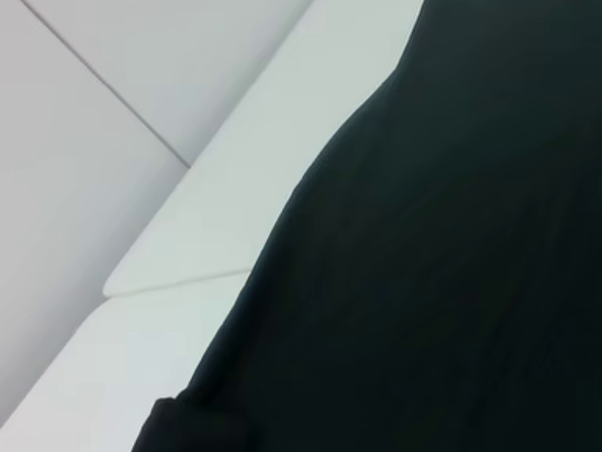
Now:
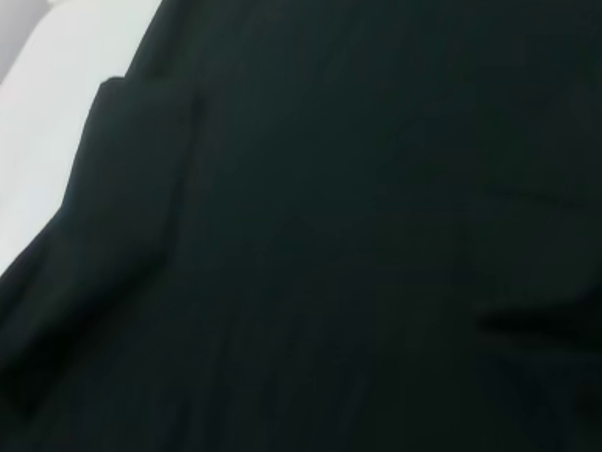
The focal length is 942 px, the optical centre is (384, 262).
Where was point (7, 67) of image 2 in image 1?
[54, 350]
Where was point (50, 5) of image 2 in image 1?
[106, 297]
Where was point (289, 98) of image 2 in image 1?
[347, 449]
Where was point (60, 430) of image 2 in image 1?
out of view
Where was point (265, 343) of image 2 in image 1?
out of view
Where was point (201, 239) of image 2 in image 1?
out of view
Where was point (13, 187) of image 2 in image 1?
out of view
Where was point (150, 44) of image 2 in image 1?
[207, 364]
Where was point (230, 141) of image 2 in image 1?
out of view
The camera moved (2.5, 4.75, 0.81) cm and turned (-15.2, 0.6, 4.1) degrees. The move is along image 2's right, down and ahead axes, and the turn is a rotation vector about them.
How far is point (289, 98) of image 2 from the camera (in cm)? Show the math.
In image 1: (347, 449)
Lens distortion: small
Corrected for the turn = (347, 449) rotated by (15.2, -0.6, -4.1) degrees = (342, 199)
Shift in y = 199 - 98 = 101 px
Pixels from centre = 199 - 262 = -63 px
Depth = (focal length * move down - pixels from centre * move ahead) / shift = (942 * 4.75 - (-63) * 0.81) / 101 = (4474.5 - (-51.03)) / 101 = 4525.53 / 101 = 44.8 cm
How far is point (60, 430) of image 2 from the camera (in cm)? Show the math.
In image 1: out of view, so can't triangulate
Estimated depth ~ 44.3 cm
